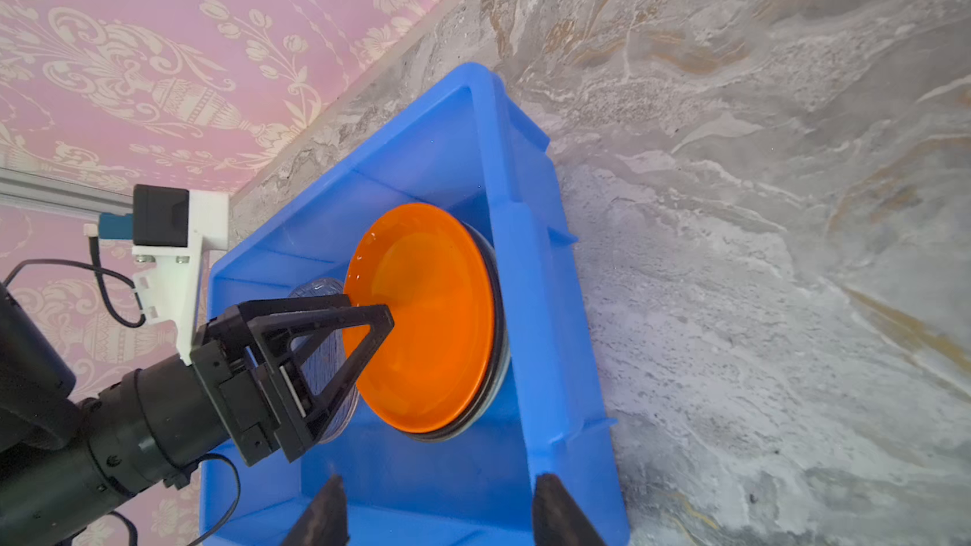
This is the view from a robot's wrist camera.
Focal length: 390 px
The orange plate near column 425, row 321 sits seven inches from the gripper's fingertips.
